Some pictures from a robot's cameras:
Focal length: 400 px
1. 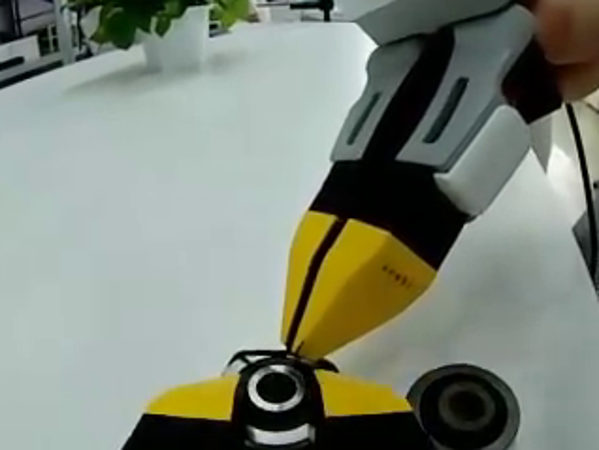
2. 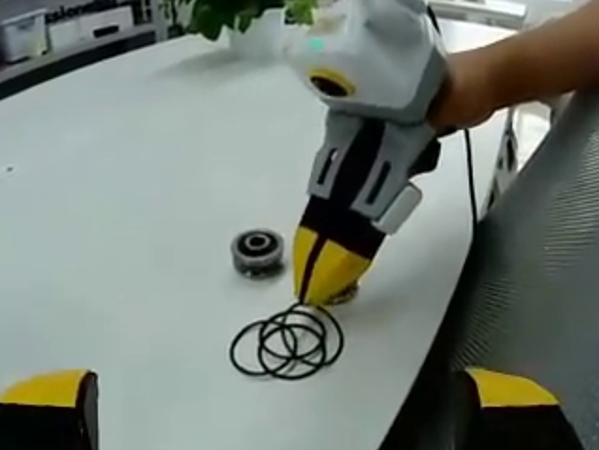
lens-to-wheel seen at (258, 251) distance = 304 mm
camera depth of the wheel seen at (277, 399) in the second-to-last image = 127 mm
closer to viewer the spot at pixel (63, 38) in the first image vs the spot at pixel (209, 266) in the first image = The spot at pixel (209, 266) in the first image
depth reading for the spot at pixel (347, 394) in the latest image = 222 mm
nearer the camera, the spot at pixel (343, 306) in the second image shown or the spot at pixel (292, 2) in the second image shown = The spot at pixel (343, 306) in the second image shown
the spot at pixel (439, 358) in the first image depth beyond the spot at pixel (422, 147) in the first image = 43 mm
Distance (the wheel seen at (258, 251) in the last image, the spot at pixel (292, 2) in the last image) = 721 mm
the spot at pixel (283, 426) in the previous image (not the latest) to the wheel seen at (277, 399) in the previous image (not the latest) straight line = 11 mm
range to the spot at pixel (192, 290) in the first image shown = 197 mm
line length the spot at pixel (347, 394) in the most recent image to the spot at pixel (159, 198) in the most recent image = 287 mm
